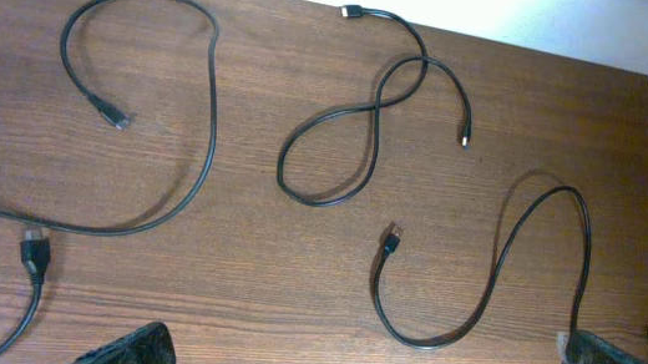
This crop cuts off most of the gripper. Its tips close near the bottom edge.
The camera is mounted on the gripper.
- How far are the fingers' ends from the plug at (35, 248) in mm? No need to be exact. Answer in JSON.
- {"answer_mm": 425}
